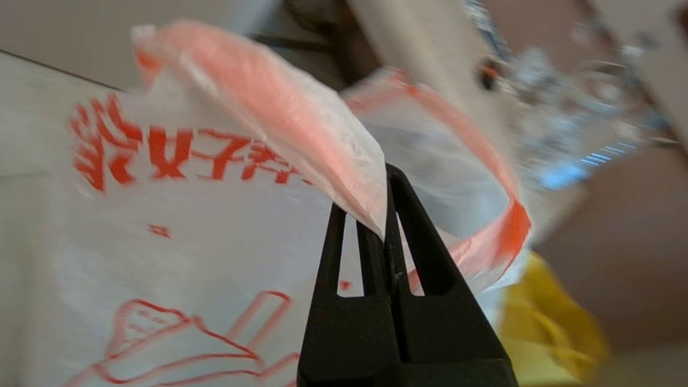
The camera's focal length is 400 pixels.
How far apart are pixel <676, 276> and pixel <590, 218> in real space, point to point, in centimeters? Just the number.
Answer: 16.3
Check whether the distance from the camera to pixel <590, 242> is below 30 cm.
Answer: no
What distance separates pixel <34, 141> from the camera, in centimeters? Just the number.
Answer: 59.4
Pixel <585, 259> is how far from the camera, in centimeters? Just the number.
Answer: 80.5
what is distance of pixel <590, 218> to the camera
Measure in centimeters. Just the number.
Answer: 79.4
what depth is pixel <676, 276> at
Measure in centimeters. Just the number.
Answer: 72.1
